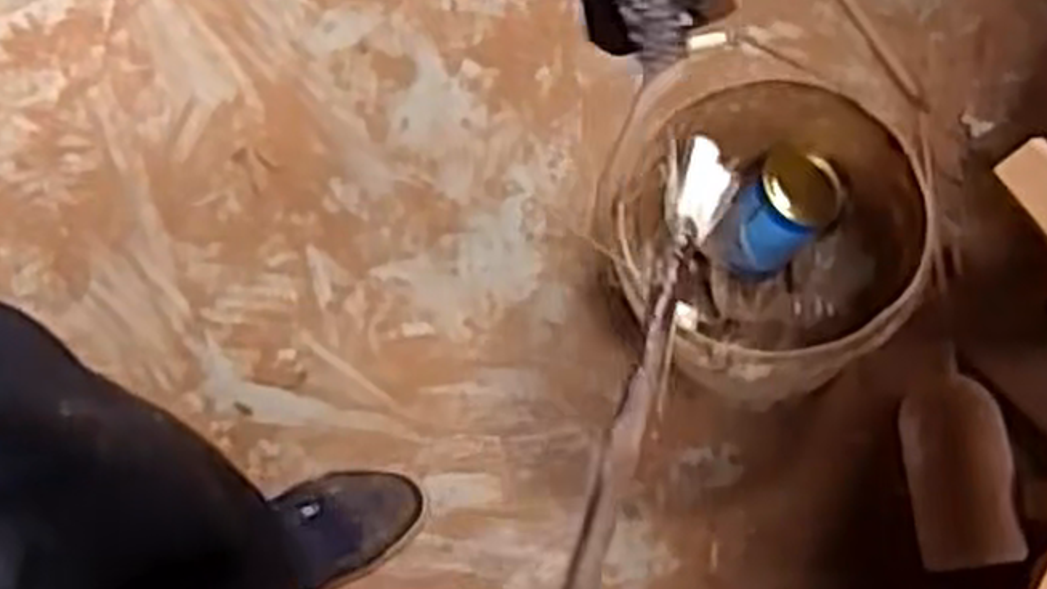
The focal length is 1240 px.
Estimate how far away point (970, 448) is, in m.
1.11
